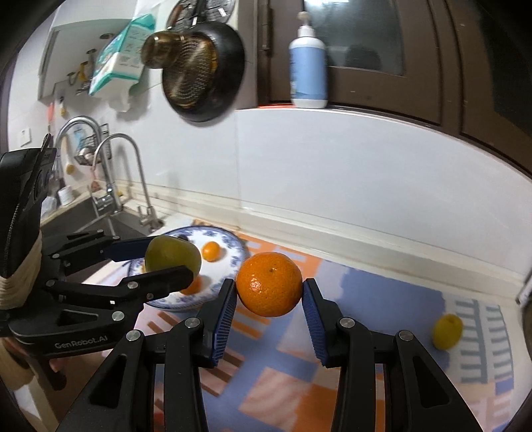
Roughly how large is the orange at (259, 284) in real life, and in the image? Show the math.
Real span ≈ 3.9 cm
Opposite edges: (235, 284), (302, 284)
Apparent span = 302 − 235 = 67 px
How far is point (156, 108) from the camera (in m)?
0.405
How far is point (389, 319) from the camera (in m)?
0.229
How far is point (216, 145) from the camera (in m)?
0.383
